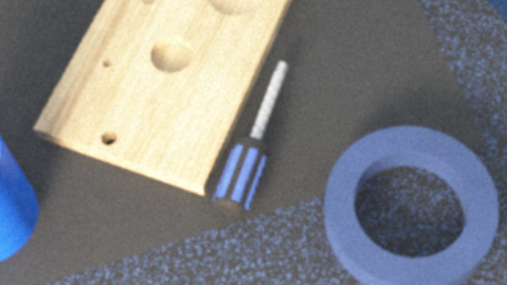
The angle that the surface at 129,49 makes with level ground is 0°.
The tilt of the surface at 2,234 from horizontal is 90°.
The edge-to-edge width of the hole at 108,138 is 0.5 inches.
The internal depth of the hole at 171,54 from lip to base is 0.3 inches.
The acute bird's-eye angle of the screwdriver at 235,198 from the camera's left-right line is 71°.
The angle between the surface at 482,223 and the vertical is 90°.
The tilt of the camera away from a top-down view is 27°.
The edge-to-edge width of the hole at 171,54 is 1.3 inches.
